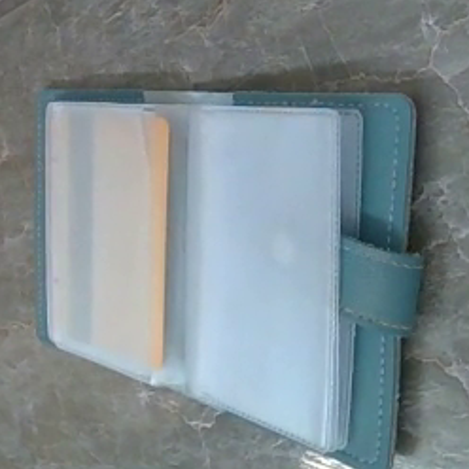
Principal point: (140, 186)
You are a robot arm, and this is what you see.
Give me the signed offset of the orange card from the camera along each of the axes x right, y down, z forward, in cm. (-0.4, 1.7, 25.6)
